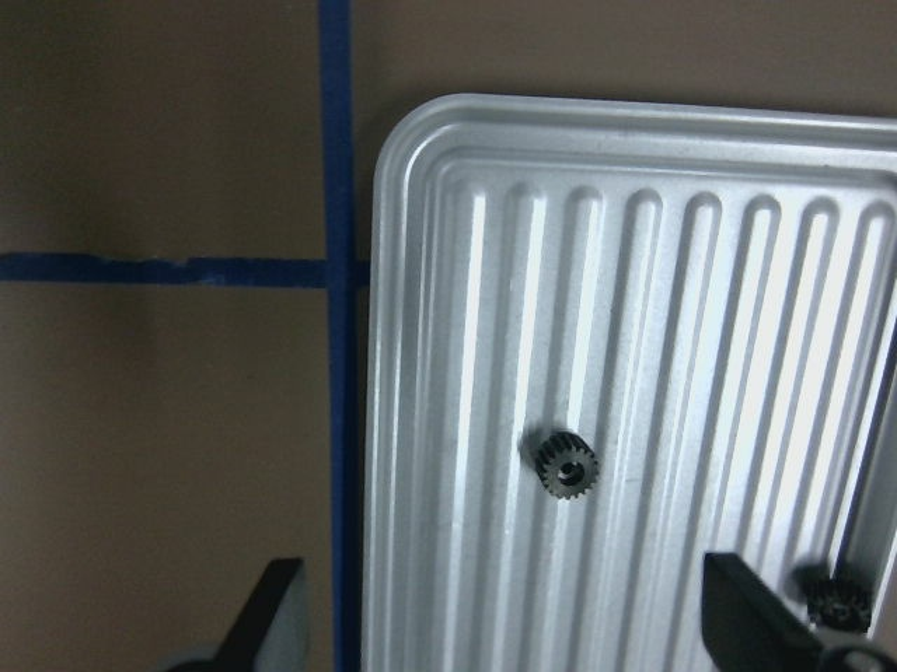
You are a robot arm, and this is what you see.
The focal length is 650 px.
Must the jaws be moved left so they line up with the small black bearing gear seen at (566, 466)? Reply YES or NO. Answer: NO
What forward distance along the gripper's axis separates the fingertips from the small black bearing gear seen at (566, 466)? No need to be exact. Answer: ~8 cm
